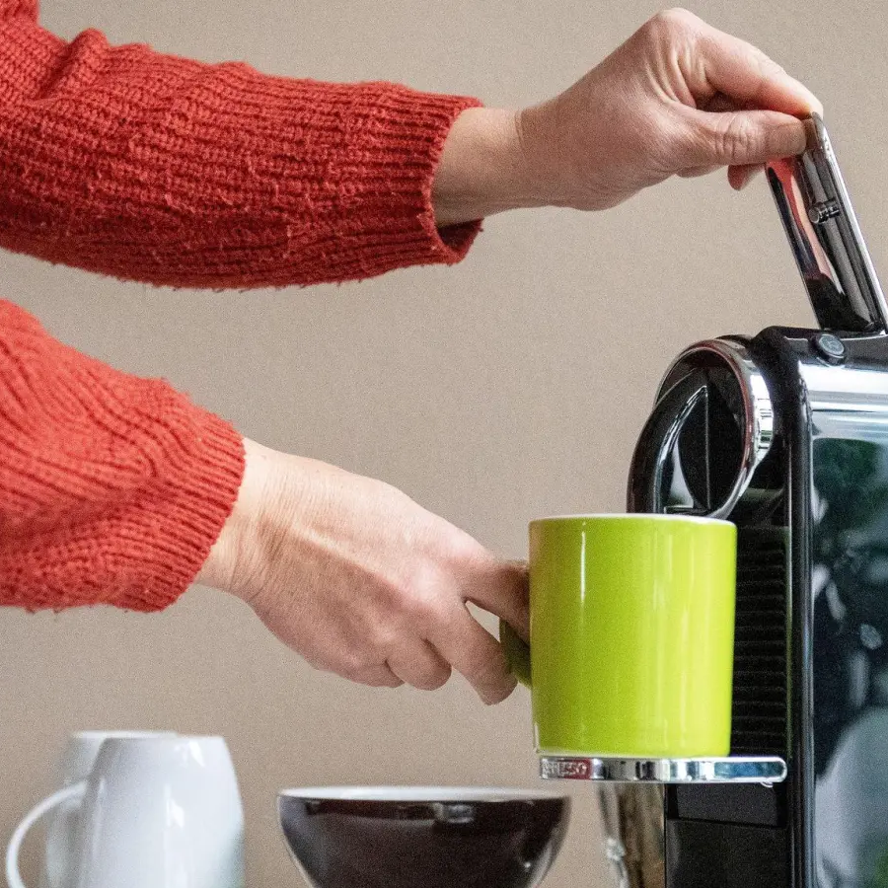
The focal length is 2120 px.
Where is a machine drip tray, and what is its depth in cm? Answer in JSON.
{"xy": [664, 769], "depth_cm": 85.1}
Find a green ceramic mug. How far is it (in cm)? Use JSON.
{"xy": [629, 635], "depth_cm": 85.3}
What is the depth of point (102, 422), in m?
0.867
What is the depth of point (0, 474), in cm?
83.2
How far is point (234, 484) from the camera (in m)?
0.908
